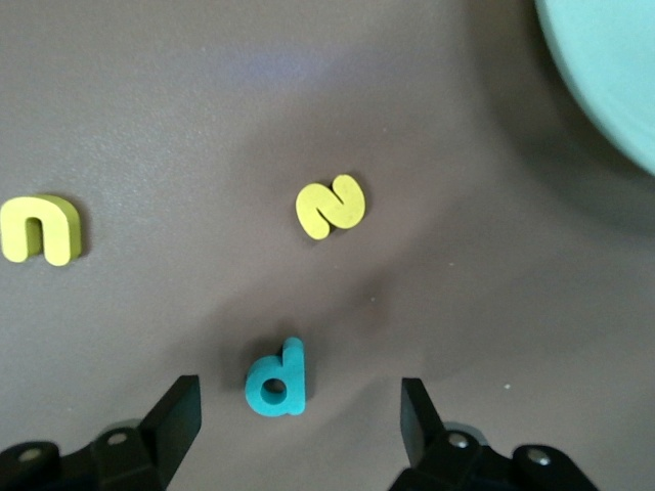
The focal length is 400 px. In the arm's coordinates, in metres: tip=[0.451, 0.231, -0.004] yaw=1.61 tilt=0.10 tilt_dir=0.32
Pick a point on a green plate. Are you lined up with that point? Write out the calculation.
Green plate: at (614, 72)
Spot straight below the gripper: (303, 391)
Gap right in the image: about 0.111 m
Gap up in the image: about 0.122 m
Image right, in the arm's axes = (cos(yaw), sin(yaw)) = (cos(1.61), sin(1.61)) = (-0.039, 0.999)
Image up, in the arm's axes = (-sin(yaw), cos(yaw)) = (-0.999, -0.039)
Move = gap right * image right + gap up * image up = 0.111 * (-0.039, 0.999) + 0.122 * (-0.999, -0.039) = (-0.126, 0.106) m
Target = tip + move = (0.451, 0.231) + (-0.126, 0.106) = (0.325, 0.337) m
Distance to move = sqrt((-0.126)^2 + 0.106^2) = 0.165 m
Lined up (within 0.02 m)? 0.165 >= 0.02, so no
